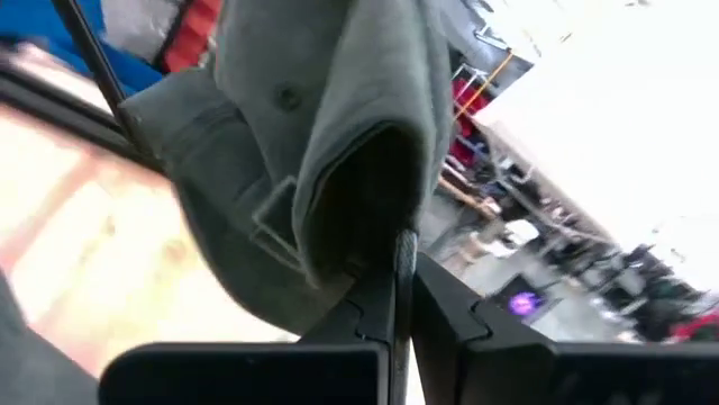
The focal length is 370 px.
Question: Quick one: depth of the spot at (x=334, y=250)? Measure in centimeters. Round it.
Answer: About 12 centimeters.

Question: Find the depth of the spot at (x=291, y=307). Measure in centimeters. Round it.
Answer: About 13 centimeters.

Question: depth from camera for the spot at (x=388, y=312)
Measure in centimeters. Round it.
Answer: About 7 centimeters.

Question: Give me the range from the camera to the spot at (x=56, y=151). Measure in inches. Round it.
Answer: About 19 inches.

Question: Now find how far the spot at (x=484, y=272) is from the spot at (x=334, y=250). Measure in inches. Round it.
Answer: About 160 inches.

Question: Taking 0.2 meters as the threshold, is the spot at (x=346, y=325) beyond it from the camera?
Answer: No.

